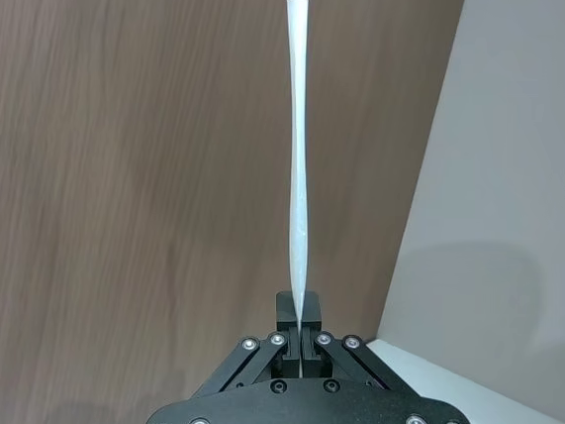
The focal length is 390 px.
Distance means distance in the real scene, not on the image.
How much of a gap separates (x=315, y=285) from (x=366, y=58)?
31.3cm

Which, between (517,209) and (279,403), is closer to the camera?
(279,403)

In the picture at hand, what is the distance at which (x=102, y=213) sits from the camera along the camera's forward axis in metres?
0.28

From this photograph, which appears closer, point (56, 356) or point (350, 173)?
point (56, 356)

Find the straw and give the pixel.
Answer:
(301, 175)

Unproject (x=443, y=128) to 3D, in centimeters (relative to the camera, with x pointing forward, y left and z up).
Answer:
(68.6, -28.4, 14.7)

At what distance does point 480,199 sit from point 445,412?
0.62 meters

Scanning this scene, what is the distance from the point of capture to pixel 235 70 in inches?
13.56

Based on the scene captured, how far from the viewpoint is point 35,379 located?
27.1cm

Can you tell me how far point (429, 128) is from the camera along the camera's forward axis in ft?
2.34

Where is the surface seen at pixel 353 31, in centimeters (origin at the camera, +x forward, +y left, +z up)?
(46.4, -8.5, 21.4)

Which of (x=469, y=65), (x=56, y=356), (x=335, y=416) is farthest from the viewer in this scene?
(x=469, y=65)

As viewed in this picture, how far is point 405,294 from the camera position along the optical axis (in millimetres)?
734

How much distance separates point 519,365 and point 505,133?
37.3 cm

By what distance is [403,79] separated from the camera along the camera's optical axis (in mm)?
593

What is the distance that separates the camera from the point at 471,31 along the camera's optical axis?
2.135 ft

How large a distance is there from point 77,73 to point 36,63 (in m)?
0.02

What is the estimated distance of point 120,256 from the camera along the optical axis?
0.990ft
